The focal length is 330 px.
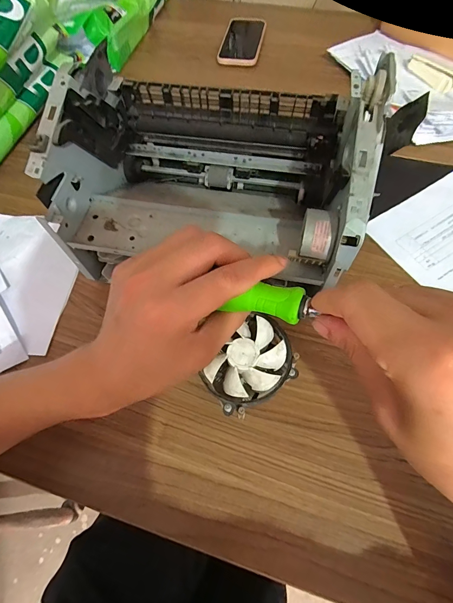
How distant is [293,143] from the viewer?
40.2 cm

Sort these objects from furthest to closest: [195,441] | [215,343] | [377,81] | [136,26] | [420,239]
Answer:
[136,26] → [420,239] → [195,441] → [377,81] → [215,343]

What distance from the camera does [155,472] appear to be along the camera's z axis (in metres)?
0.336

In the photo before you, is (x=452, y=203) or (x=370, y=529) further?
(x=452, y=203)

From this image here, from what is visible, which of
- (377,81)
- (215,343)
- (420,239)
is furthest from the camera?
(420,239)

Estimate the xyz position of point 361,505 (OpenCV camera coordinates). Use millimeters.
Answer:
(131, 199, 318)

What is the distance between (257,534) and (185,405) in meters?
0.141

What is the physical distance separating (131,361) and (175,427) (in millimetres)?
189

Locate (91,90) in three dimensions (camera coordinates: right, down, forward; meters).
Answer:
(-0.146, -0.230, 0.355)

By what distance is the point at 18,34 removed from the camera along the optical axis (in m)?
0.471

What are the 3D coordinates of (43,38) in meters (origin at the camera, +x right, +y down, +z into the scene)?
(-0.300, -0.431, 0.535)

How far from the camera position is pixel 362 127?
28.3 centimetres

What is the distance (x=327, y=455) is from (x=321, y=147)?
0.355 m

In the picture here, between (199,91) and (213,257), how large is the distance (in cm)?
28.9

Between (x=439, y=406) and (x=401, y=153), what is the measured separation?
0.498 m

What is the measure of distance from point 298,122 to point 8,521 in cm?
110.2

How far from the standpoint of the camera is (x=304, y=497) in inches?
12.72

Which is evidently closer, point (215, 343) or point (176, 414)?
point (215, 343)

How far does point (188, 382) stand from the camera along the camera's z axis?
1.233ft

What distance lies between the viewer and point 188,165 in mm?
440

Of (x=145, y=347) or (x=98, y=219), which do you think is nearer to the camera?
(x=145, y=347)

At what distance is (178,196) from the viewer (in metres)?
0.422

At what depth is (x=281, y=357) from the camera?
1.048 feet
